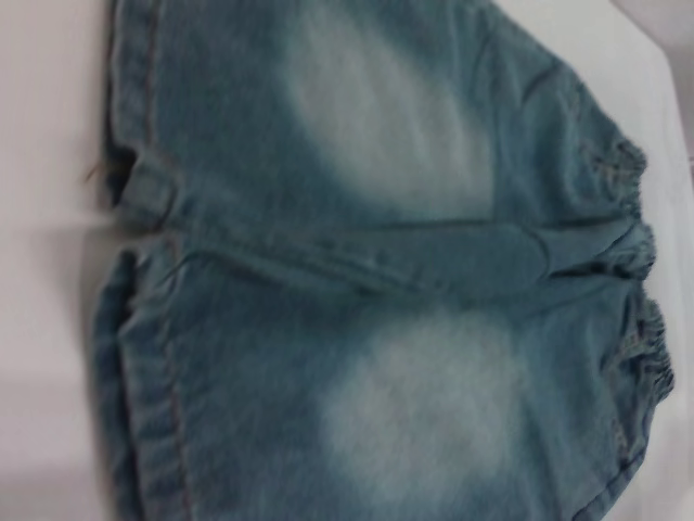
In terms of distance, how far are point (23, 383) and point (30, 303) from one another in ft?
0.074

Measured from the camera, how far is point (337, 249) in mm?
262

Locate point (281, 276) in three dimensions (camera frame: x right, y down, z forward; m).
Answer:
(-0.022, 0.005, 0.247)

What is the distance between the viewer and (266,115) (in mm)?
272

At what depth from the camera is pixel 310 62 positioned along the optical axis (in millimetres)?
300

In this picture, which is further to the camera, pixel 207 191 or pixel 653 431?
pixel 653 431

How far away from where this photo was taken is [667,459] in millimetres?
564

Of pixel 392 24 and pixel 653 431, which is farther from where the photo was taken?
pixel 653 431

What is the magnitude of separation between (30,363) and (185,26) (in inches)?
5.28

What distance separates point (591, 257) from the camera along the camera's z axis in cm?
43.3

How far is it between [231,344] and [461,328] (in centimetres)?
15.6

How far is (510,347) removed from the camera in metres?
0.387

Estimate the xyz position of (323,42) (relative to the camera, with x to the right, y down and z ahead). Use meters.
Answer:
(-0.007, -0.102, 0.308)

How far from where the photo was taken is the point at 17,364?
18.4 centimetres

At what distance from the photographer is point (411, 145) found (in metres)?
0.349

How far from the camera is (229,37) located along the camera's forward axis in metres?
0.263

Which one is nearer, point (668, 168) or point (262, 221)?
point (262, 221)

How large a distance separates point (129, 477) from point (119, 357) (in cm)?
3.6

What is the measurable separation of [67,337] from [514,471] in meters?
0.265

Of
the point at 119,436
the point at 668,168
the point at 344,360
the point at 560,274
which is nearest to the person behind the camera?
the point at 119,436

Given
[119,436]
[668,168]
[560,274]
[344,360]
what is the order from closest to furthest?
1. [119,436]
2. [344,360]
3. [560,274]
4. [668,168]

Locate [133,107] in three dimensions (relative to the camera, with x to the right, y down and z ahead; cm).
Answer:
(-6.9, -5.2, 22.3)

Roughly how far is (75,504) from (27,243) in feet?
0.248
